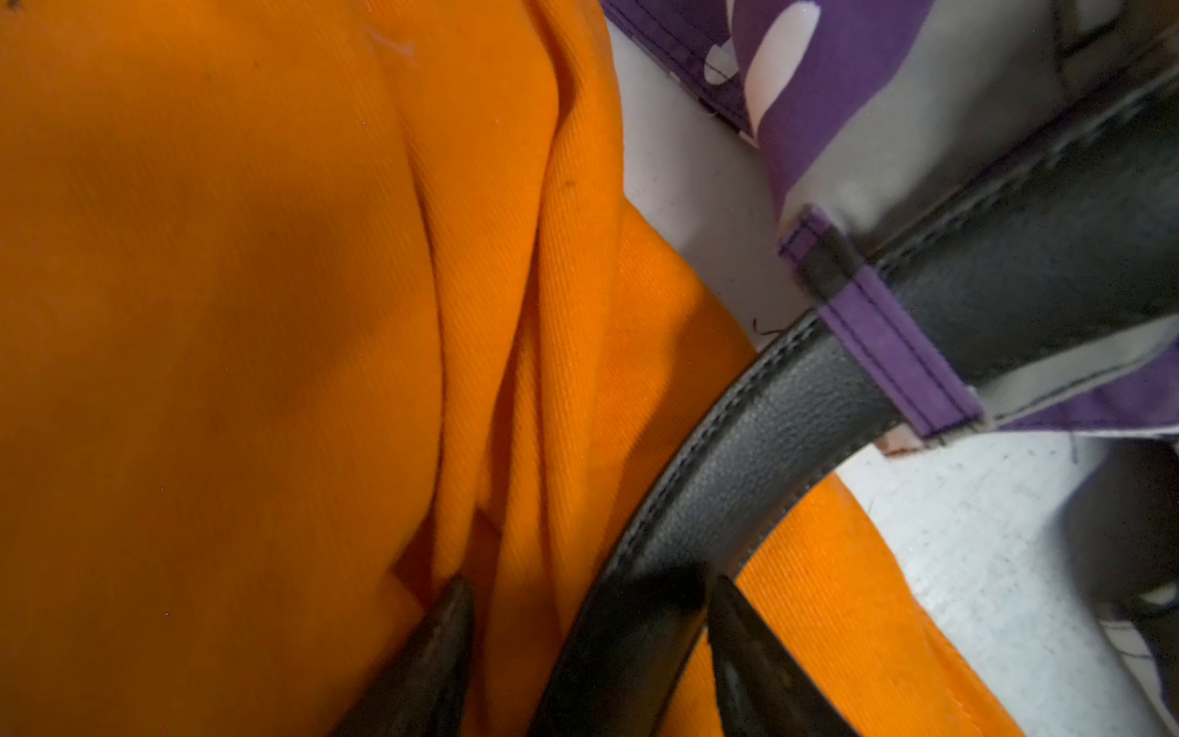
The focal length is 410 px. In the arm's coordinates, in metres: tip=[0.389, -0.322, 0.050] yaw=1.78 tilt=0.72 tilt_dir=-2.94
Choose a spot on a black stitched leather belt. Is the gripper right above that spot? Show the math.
Black stitched leather belt: at (766, 434)
Going straight down, the gripper lands at: (587, 594)
Error right in the image ≈ 0.036 m
Error up in the image ≈ 0.032 m
Image right, in the arm's axes = (cos(yaw), sin(yaw)) = (cos(1.78), sin(1.78)) = (-0.208, 0.978)
Image up, in the arm's axes = (-sin(yaw), cos(yaw)) = (-0.978, -0.208)
Move = error right · image right + error up · image up = 0.036 · (-0.208, 0.978) + 0.032 · (-0.978, -0.208) = (-0.039, 0.029) m
Goal = tip + move = (0.389, -0.322) + (-0.039, 0.029) = (0.350, -0.293) m
Length of the move = √((-0.039)² + 0.029²) = 0.049 m
Lined up (within 0.02 m)? 0.049 ≥ 0.02, so no
